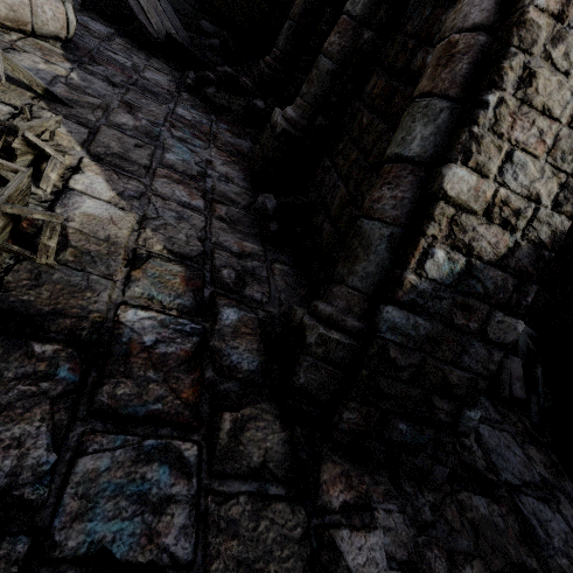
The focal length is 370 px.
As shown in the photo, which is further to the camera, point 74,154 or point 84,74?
point 84,74

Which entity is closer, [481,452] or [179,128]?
[481,452]

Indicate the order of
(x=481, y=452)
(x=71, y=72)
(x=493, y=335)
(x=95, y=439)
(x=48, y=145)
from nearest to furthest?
(x=95, y=439), (x=493, y=335), (x=48, y=145), (x=481, y=452), (x=71, y=72)

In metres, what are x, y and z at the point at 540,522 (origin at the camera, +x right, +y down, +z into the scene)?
(2.93, 2.75, 4.41)

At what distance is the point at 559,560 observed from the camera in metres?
4.09

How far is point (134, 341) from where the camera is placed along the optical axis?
3256 mm

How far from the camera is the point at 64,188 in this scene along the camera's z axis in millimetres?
4332

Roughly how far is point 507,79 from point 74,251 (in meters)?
4.22

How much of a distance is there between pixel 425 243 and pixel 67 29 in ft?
26.9

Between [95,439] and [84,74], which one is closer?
[95,439]

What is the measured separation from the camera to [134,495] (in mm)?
2366

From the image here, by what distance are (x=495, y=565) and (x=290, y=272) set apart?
4.01m

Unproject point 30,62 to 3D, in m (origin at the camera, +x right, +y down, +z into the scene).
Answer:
(-4.41, -3.83, 6.33)

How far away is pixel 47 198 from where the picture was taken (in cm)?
404

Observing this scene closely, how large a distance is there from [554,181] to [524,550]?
369cm

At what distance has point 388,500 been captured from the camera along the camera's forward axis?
3.44 m

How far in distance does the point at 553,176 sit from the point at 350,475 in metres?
3.25

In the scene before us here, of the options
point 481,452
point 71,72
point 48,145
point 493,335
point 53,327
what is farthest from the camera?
point 71,72

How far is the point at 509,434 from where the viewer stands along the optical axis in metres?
5.48

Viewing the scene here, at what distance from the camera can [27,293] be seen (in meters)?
3.05

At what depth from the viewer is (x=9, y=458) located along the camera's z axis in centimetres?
215

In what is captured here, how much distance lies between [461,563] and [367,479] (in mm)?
1072

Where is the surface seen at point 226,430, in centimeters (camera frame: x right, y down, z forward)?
(-52, 123, 309)
